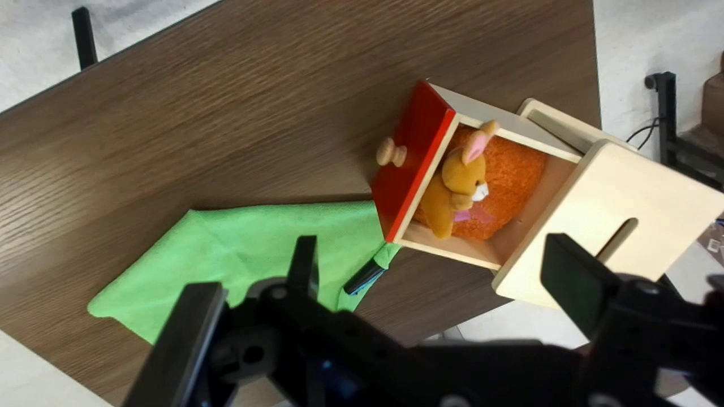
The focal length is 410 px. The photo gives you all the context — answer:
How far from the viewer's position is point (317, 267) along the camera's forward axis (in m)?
0.14

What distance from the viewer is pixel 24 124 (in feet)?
1.05

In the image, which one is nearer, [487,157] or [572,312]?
[572,312]

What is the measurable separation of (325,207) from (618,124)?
4.104 ft

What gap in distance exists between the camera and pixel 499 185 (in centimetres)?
35.7

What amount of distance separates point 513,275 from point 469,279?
15.7 cm

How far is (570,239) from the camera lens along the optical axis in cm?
15.1

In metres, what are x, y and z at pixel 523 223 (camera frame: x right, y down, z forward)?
(0.143, 0.016, 0.371)

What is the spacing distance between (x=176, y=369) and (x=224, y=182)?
1.019 ft

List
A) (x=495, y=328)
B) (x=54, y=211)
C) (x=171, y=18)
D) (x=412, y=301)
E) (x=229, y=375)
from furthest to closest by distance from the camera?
(x=495, y=328), (x=171, y=18), (x=412, y=301), (x=54, y=211), (x=229, y=375)

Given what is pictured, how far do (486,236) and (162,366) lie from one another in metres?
0.34

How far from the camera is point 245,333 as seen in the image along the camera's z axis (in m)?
0.11

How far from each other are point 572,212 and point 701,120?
140.6 cm

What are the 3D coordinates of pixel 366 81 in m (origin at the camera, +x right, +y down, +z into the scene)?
(0.002, -0.105, 0.352)

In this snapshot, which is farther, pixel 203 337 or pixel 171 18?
pixel 171 18

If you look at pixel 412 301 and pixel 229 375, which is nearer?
pixel 229 375

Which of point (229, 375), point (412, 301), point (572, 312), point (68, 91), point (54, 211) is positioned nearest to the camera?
point (229, 375)

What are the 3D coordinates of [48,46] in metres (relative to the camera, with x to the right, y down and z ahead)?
(-0.661, -0.334, 0.872)

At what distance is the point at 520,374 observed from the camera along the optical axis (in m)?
0.09

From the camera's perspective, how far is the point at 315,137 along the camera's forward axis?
0.37 metres

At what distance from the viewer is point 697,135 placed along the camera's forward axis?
1.31 metres

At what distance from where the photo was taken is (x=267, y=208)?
0.39m

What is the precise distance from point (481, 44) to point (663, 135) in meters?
1.24
